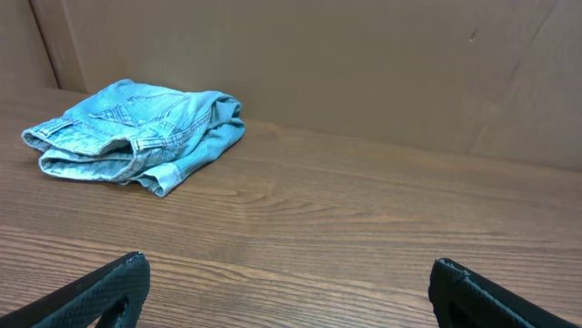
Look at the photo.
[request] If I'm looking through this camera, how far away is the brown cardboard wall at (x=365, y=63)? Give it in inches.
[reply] 21.2
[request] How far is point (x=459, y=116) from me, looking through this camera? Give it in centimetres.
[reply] 58.1
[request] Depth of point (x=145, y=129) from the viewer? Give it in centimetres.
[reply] 37.4
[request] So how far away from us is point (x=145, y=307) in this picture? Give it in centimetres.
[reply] 24.8
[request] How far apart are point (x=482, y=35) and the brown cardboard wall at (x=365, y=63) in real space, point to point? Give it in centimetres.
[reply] 19.8
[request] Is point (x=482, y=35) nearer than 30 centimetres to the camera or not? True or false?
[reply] False
